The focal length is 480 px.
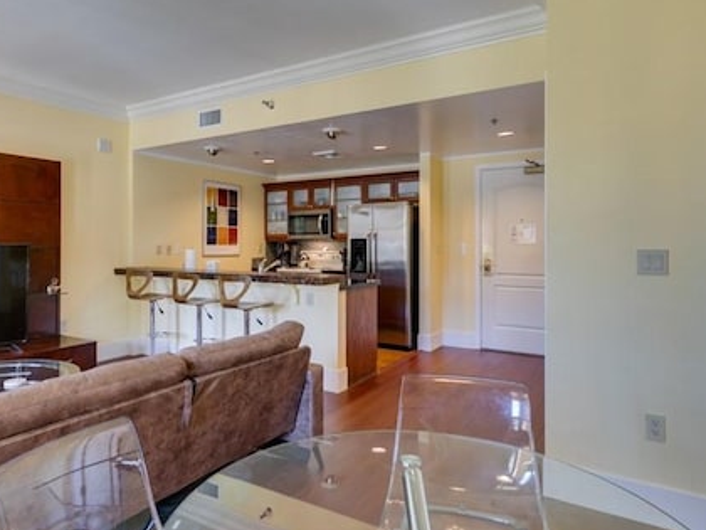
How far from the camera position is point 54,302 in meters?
4.33

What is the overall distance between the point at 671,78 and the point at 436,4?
1.35 meters

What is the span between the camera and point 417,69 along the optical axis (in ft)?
11.1

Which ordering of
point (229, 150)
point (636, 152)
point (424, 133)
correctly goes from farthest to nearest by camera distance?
point (229, 150), point (424, 133), point (636, 152)

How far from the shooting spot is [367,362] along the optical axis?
14.7 ft

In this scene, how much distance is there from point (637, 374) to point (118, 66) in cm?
408

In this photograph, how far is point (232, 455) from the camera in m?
2.36

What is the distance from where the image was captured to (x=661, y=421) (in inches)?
87.4

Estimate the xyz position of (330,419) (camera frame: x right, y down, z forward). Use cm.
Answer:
(-17, 107, 340)

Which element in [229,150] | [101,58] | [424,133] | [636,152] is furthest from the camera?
[229,150]

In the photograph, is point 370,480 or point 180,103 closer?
point 370,480

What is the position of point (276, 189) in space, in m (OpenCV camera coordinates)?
(-1.15, -1.13, 7.02)

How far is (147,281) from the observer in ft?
16.1

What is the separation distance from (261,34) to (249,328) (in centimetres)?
255

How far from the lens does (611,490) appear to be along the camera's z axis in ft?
6.36

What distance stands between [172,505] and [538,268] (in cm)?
430

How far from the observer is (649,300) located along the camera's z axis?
221cm

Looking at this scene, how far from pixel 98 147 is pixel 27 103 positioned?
742mm

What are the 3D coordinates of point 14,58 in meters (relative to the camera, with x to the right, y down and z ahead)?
(-2.63, -1.60, 3.50)

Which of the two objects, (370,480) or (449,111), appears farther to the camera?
(449,111)

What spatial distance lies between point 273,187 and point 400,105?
152 inches

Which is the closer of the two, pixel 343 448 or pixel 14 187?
pixel 343 448

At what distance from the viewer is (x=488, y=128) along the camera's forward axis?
13.8 ft
